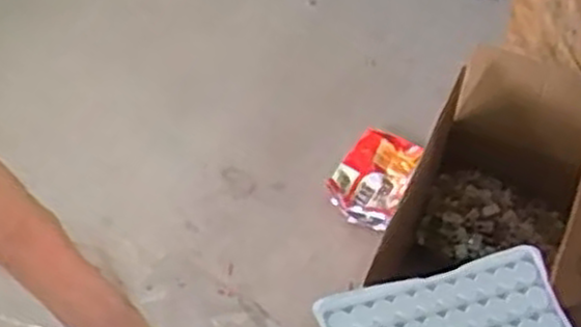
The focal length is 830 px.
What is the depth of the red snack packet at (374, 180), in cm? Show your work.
Edge pixels: (393, 133), (350, 223)
Real size ≈ 16.2 cm
Size in the image = sqrt((393 - 350)^2 + (223 - 133)^2) = 100 px
Depth = focal length * real size / size in the image = 830 * 16.2 / 100 = 134.5 cm
